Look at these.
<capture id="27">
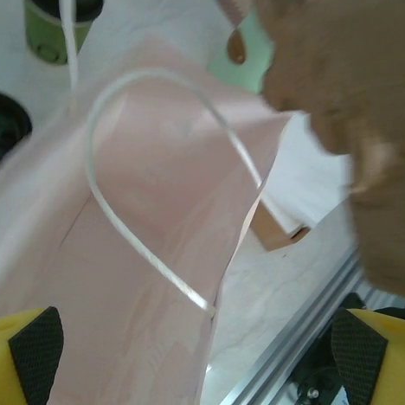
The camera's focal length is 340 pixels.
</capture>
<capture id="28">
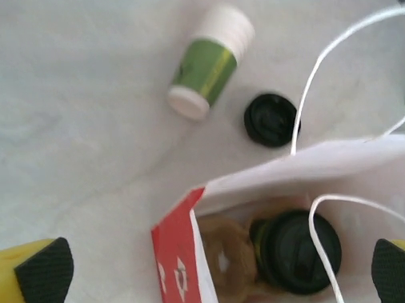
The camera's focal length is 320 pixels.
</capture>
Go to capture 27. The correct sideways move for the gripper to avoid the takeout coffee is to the right.
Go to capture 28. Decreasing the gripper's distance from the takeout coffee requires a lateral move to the right.
